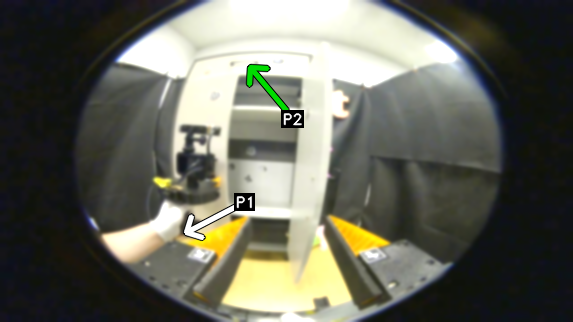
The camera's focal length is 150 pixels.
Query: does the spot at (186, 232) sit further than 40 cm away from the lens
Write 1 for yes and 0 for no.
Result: 0
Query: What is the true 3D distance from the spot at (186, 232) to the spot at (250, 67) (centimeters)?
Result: 64.7 cm
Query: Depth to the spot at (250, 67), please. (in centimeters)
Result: 43.6 cm
